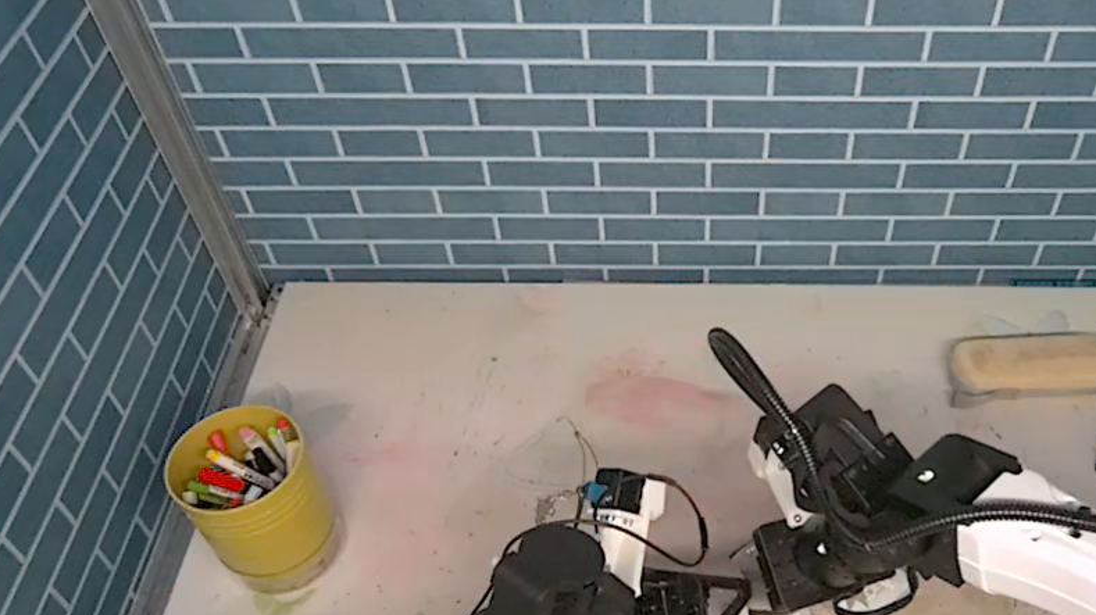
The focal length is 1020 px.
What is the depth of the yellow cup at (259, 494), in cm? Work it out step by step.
Endpoints: (194, 410), (324, 578)
Actual size ≈ 19.3 cm
Apparent size = √((324 - 194)² + (578 - 410)²) = 212 px
Depth = focal length · actual size / apparent size = 1020 · 19.3 / 212 = 92.9 cm
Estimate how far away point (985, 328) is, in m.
1.210
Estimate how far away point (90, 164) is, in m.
0.947
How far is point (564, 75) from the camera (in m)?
1.052
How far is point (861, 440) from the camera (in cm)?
66.4
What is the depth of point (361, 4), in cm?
98.8
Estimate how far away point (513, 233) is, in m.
1.221
